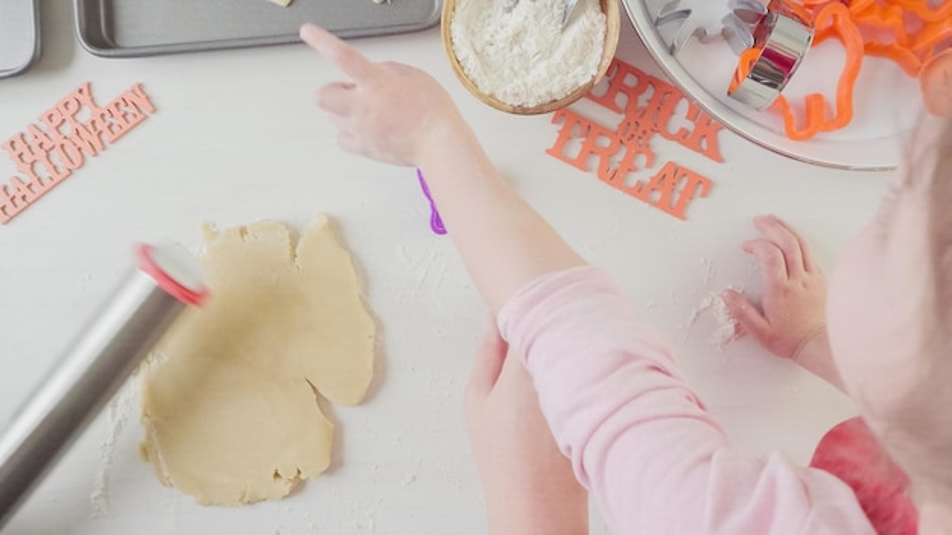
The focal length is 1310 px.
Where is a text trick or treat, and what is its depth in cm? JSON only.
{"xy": [637, 140], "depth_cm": 99.6}
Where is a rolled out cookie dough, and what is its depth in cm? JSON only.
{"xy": [256, 365], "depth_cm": 98.8}
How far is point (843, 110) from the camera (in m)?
0.964
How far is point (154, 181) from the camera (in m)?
1.000
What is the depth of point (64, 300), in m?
1.000
